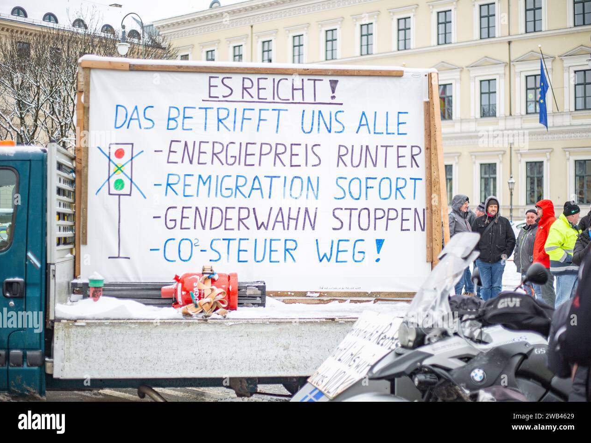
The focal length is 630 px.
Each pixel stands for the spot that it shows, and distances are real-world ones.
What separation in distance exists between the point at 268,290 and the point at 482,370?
2.47 metres

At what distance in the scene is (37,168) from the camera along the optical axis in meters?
4.72

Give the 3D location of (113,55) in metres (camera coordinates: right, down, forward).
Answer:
(-7.69, -7.01, 26.52)

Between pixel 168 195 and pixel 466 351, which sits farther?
pixel 168 195

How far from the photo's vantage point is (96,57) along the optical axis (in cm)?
535

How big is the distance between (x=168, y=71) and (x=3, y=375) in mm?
2727

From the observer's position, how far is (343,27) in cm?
4490

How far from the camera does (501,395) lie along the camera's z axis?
302 centimetres

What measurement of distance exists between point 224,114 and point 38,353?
240 cm

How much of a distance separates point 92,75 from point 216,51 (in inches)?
1868

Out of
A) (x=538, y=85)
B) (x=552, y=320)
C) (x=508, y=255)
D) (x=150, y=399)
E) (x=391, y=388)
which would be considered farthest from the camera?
(x=538, y=85)

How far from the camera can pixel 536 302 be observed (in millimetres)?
3301

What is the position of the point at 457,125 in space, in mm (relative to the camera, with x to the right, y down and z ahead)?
(10634, -6323, 41176)

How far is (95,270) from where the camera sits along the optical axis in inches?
208

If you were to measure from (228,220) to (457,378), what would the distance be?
2687 mm

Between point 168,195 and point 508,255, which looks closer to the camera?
point 168,195

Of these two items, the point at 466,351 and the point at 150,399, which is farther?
the point at 150,399

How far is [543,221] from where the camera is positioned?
1043 cm

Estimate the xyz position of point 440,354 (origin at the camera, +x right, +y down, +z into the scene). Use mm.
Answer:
(719, 658, 3103)

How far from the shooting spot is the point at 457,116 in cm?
4136

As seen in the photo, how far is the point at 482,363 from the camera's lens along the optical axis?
3212 millimetres

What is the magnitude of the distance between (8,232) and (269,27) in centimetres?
4604

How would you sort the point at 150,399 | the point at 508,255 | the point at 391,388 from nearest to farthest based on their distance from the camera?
the point at 391,388 → the point at 150,399 → the point at 508,255
